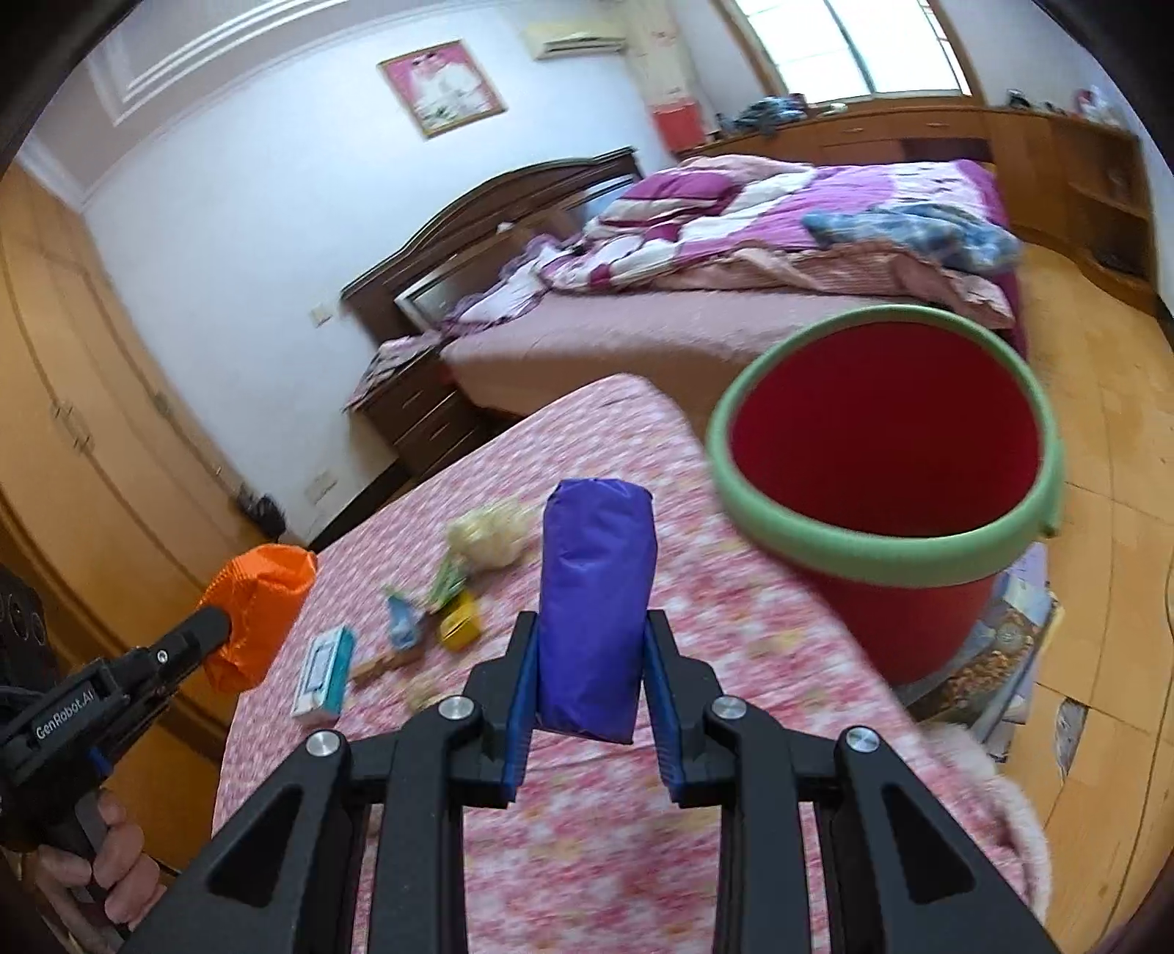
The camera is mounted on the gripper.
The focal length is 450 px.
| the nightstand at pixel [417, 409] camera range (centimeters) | 178.5 |
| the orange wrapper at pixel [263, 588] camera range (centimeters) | 14.3 |
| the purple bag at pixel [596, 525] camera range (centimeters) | 12.0 |
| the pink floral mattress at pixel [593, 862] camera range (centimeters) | 14.8 |
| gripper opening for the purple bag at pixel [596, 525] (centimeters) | 2.8 |
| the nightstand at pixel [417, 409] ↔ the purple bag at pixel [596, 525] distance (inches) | 73.5 |
